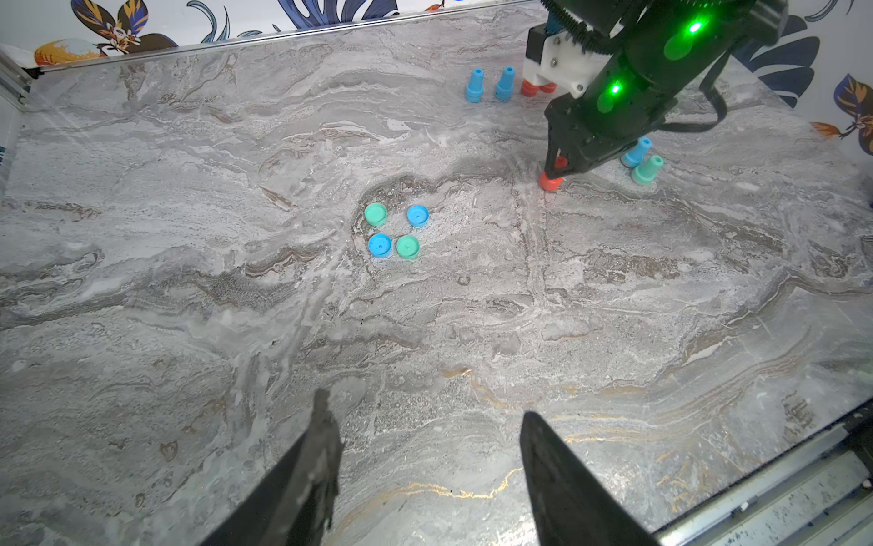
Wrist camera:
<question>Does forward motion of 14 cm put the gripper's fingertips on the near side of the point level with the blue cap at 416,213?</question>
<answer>Yes.</answer>
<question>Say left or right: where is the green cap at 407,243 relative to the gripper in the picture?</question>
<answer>Left.</answer>
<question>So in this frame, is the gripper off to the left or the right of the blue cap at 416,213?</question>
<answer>Right.</answer>
